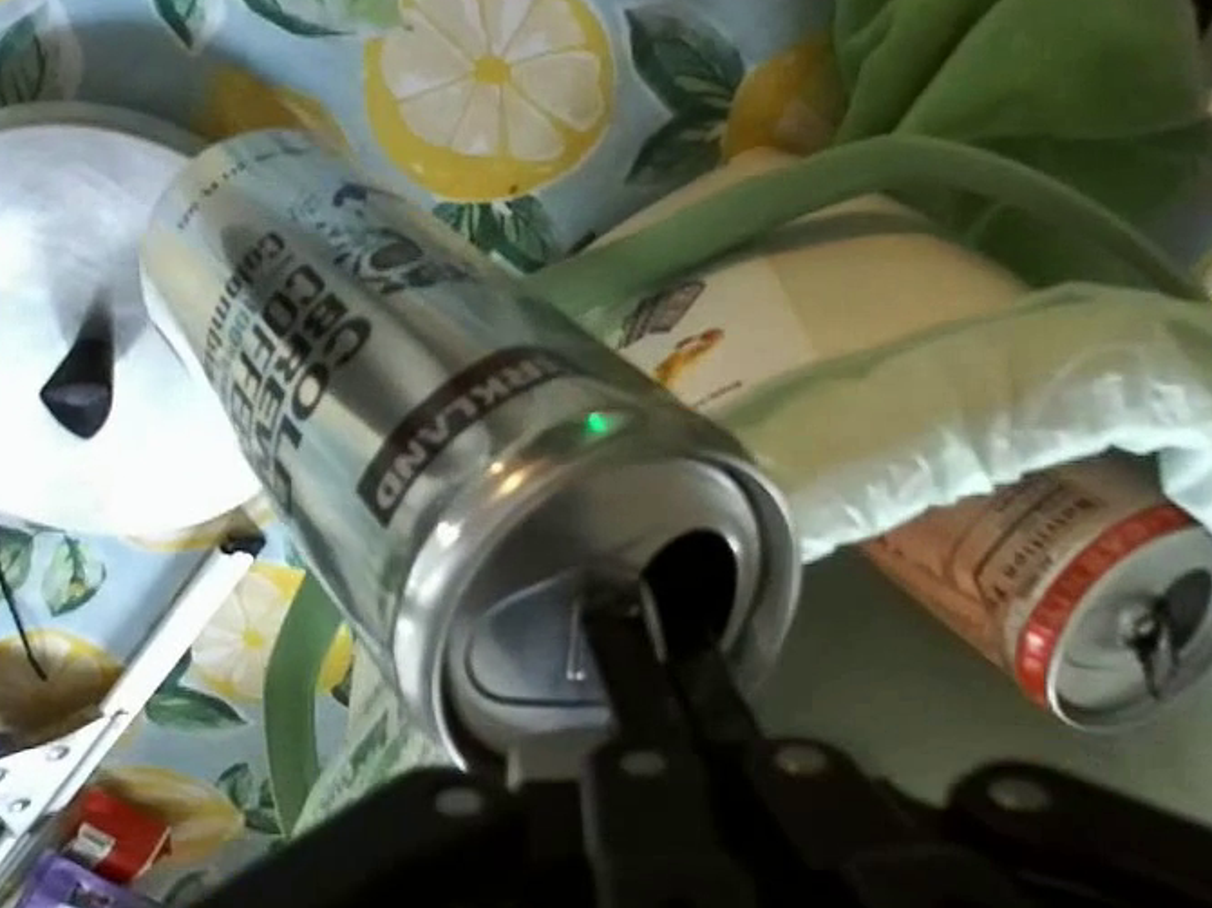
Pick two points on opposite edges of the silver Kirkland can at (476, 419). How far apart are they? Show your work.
Actual span ≈ 5.2 cm
Endpoints: (297, 543), (592, 340)
Apparent span = √((592 − 297)² + (543 − 340)²) = 358 px
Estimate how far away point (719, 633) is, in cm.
18.0
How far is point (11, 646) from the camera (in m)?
0.535
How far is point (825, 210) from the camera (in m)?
0.358
